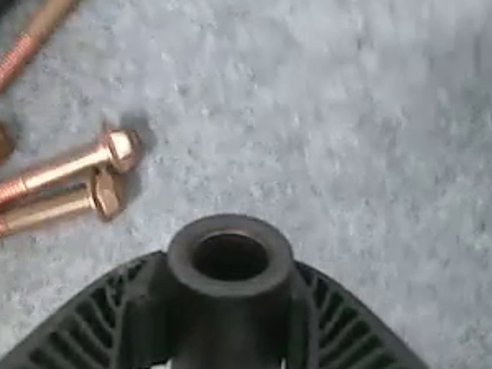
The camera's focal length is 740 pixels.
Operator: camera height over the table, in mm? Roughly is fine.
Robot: 280 millimeters
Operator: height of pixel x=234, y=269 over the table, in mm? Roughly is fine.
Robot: 147 millimeters
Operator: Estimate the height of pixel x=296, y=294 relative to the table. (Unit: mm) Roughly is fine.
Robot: 156 millimeters
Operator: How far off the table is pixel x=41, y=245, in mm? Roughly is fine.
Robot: 0 millimeters
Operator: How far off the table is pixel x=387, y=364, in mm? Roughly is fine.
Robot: 170 millimeters
